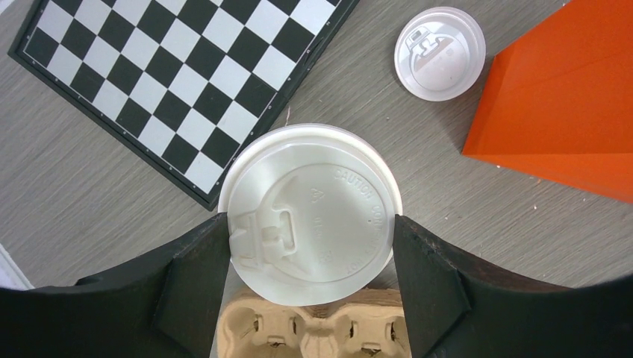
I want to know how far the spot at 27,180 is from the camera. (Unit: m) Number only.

0.424

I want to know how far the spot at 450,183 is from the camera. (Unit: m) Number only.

0.360

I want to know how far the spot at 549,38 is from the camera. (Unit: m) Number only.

0.228

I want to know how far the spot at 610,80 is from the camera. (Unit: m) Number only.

0.161

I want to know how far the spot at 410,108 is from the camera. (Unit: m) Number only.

0.356

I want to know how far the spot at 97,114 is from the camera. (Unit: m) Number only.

0.382

